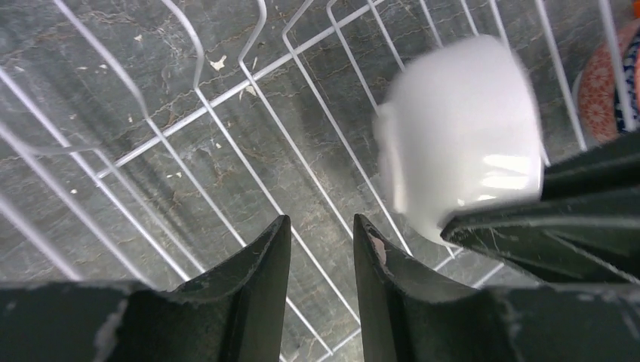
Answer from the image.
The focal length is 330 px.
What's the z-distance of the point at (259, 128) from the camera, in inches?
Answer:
That's 8.6in.
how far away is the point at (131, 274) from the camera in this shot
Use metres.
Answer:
0.215m or so.
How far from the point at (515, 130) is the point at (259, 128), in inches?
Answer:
About 6.0in.
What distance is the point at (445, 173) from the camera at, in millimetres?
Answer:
Its depth is about 131mm.
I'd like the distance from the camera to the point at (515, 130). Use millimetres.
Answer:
119mm from the camera.
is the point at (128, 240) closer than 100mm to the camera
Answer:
no
